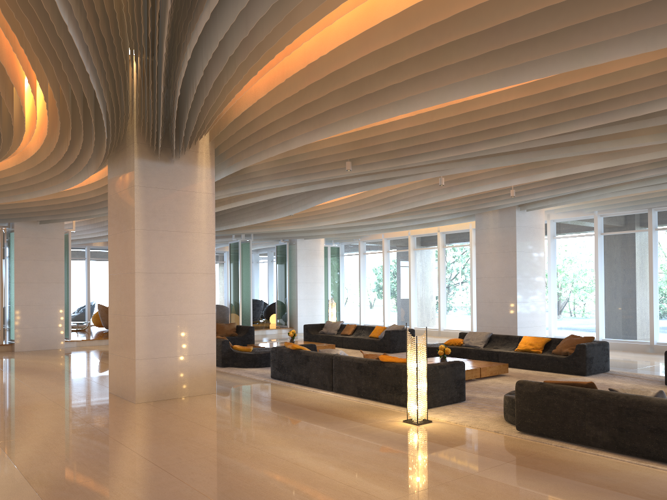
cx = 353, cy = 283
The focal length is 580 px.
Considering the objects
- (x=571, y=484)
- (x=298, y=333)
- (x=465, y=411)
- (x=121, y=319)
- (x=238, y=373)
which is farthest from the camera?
(x=298, y=333)

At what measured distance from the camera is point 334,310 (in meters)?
18.1

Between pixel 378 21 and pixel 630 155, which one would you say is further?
pixel 630 155

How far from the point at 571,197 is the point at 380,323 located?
10.7 m

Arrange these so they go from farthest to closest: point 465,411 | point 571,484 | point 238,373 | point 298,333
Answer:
point 298,333 > point 238,373 > point 465,411 > point 571,484

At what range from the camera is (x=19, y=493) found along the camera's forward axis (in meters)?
4.62

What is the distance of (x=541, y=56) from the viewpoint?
16.3 feet

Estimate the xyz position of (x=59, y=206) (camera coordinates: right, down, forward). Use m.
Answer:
(-7.26, -1.89, 14.27)

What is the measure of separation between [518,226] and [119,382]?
9.76 meters

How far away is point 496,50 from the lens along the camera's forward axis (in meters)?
5.25

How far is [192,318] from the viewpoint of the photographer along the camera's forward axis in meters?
8.81

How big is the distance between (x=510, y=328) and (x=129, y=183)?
9557 millimetres

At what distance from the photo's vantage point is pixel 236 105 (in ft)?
25.3

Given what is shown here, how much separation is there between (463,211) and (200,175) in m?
7.28

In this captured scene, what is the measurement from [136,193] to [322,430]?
4421mm

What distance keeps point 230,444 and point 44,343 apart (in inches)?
493

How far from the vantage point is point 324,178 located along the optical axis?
32.6 ft

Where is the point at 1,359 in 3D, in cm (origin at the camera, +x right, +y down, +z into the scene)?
(-854, 184, 1402)

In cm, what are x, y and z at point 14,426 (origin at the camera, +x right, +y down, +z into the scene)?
(-407, 172, 695)

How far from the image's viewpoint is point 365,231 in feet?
64.6

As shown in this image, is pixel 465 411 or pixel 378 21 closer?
pixel 378 21

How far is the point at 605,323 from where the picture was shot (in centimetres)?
1514

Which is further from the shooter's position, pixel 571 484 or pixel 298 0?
pixel 571 484
